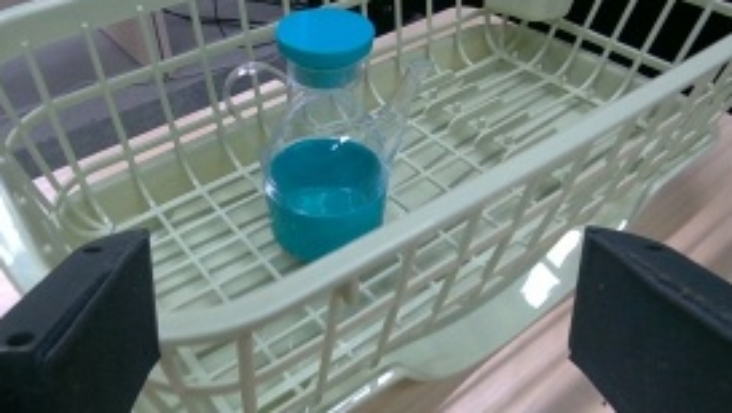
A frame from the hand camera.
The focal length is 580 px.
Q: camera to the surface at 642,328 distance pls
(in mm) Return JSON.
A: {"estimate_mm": 86}
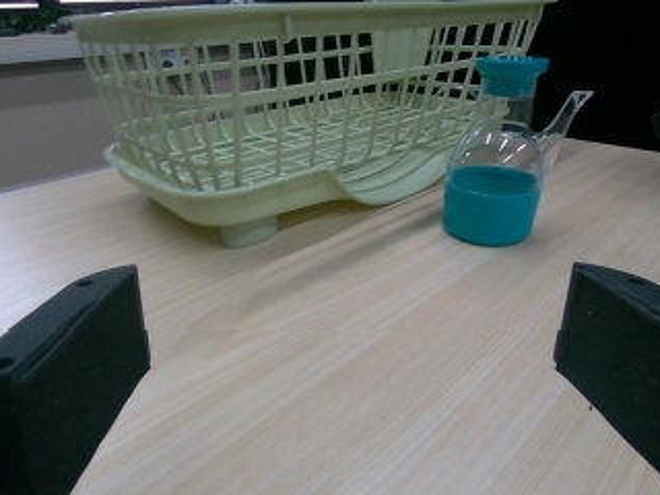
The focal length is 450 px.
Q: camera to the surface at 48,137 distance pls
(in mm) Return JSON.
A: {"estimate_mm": 1425}
